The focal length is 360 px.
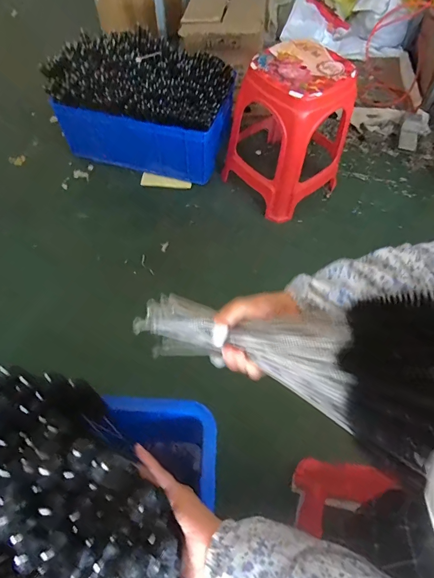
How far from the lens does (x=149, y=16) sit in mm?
1708

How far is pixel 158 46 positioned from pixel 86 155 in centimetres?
47.8

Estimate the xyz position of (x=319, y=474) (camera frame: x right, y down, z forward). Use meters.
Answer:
(0.231, 0.418, 0.820)

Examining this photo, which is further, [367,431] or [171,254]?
[171,254]

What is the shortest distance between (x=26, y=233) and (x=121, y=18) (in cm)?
120.3

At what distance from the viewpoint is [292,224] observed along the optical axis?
130.8 centimetres

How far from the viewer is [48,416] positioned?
41.4 cm

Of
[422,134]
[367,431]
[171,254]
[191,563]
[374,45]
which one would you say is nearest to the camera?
[367,431]

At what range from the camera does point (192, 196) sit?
55.09 inches

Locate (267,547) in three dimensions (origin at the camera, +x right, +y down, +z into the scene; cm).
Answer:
(4.0, 20.7, 29.2)

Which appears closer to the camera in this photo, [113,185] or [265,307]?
[265,307]

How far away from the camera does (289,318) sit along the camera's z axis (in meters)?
0.38

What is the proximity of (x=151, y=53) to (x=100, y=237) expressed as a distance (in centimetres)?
69.3

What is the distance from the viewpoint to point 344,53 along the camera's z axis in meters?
1.78

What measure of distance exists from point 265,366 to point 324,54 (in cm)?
108.8

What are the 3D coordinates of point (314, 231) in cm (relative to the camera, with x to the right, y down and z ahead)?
(34.8, -20.6, 131.1)

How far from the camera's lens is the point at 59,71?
47.10 inches

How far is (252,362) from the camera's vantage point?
0.38 metres

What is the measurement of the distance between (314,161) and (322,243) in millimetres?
385

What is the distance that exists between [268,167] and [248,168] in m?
0.30

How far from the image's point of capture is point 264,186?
1259 mm

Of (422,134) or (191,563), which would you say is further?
(422,134)

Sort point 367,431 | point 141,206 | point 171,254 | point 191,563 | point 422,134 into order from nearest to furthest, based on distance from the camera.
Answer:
1. point 367,431
2. point 191,563
3. point 171,254
4. point 141,206
5. point 422,134
